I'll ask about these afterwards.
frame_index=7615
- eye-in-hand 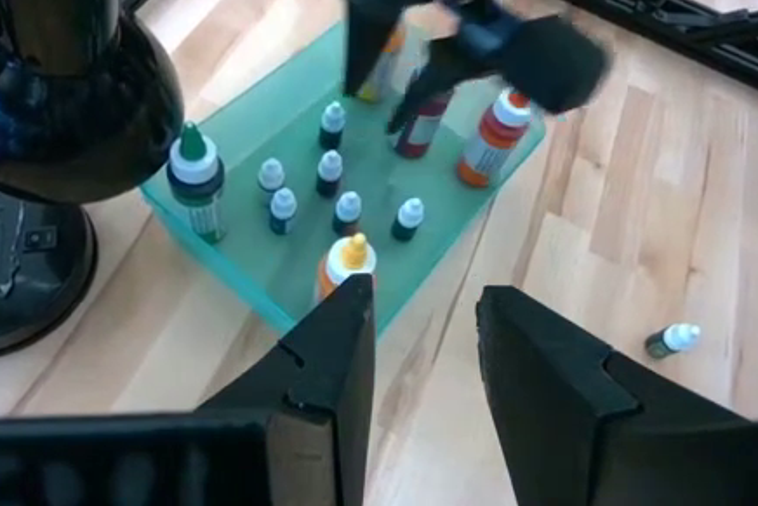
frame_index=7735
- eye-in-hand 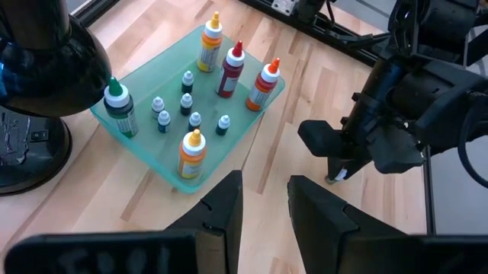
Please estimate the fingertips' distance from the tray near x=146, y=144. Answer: 12.4 inches.
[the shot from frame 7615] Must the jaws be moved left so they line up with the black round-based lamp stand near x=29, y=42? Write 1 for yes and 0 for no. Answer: 1
